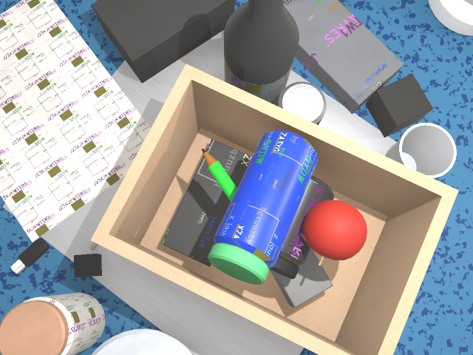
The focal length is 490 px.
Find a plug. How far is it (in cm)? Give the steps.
Location: (30, 255)
Endpoints: (13, 271), (45, 242)
Apparent size = sqrt((45 - 13)^2 + (271 - 242)^2) = 43 px
True size ≈ 5.2 cm
Distance from the camera = focal length * true size / apparent size = 490 * 5.2 / 43 = 59.3 cm
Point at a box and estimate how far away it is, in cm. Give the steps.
Location: (341, 51)
Endpoints: (307, 69), (358, 19)
Apparent size = sqrt((358 - 307)^2 + (69 - 19)^2) = 71 px
True size ≈ 9.2 cm
Distance from the camera = focal length * true size / apparent size = 490 * 9.2 / 71 = 63.5 cm
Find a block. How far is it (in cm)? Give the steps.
Location: (398, 105)
Endpoints: (374, 118), (423, 91)
Apparent size = sqrt((423 - 374)^2 + (118 - 91)^2) = 56 px
True size ≈ 7.0 cm
Distance from the camera = focal length * true size / apparent size = 490 * 7.0 / 56 = 61.2 cm
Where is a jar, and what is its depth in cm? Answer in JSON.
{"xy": [52, 325], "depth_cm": 47.0}
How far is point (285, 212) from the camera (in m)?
0.461
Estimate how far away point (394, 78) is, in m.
0.687
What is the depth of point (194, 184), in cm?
62.1
